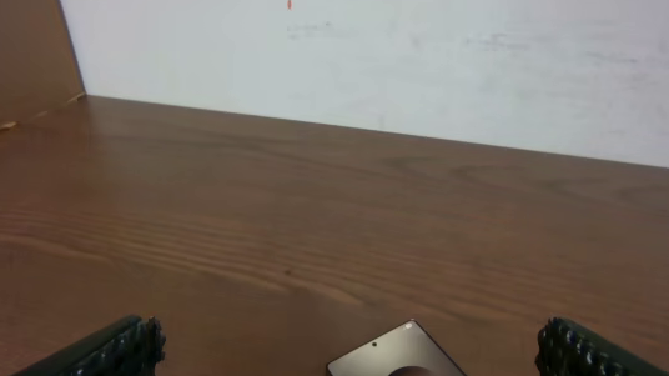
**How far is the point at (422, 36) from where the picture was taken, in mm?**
537 mm

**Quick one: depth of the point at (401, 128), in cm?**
60.4 cm

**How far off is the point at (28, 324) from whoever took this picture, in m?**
0.285 m

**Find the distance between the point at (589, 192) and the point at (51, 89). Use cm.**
76.6 cm

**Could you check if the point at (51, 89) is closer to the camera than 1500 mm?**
yes

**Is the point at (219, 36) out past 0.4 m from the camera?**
yes

